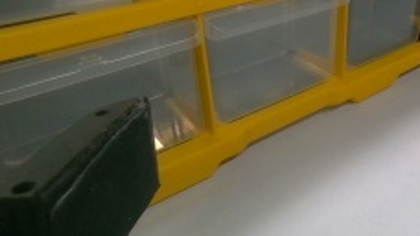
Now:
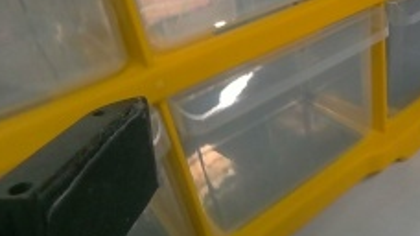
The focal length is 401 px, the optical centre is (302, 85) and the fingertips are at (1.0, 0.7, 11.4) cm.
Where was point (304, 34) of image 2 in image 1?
out of view
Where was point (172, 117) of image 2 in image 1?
[203, 26]
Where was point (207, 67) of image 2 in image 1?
out of view
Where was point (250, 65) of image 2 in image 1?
[256, 4]
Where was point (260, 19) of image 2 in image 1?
out of view
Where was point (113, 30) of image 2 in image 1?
out of view
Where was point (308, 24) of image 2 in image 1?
out of view
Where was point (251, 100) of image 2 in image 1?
[253, 25]
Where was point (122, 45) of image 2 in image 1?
out of view
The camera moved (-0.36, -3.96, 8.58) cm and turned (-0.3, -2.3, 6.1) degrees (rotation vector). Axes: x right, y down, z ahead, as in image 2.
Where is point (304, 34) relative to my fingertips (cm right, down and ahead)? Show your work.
In image 1: out of view, so can't triangulate
Depth ≈ 17.2 cm
Right of the camera = (x − centre x) × depth / focal length = (304 − 302) × 17.2 / 401 = 0.1 cm
Down from the camera = (y − centre y) × depth / focal length = (34 − 85) × 17.2 / 401 = -2.2 cm
Offset = (right, down, depth) − fingertips = (0.1, -2.2, 17.2) − (1.0, 0.7, 11.4) = (-0.9, -2.9, 5.8) cm
Between the fingers? no
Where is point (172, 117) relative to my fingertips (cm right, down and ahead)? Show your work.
In image 1: (203, 26)
Lens distortion: small
Corrected for the turn = (203, 26) rotated by (0.3, 2.3, -6.1) degrees = (214, 34)
Disparity in y = 34 − 117 = -83 px
Pixels from centre = 34 − 85 = -51 px
Depth = (focal length × move down − pixels from centre × move ahead) / disparity = (401 × (-3.96) − (-51) × 8.58) / (-83) = (-1587.96 − (-437.58)) / (-83) = -1150.38 / (-83) = 13.9 cm
Right of the camera = (x − centre x) × depth / focal length = (172 − 302) × 13.9 / 401 = -4.5 cm
Down from the camera = (y − centre y) × depth / focal length = (117 − 85) × 13.9 / 401 = 1.1 cm
Offset = (right, down, depth) − fingertips = (-4.5, 1.1, 13.9) − (1.0, 0.7, 11.4) = (-5.5, 0.4, 2.5) cm
Between the fingers? no
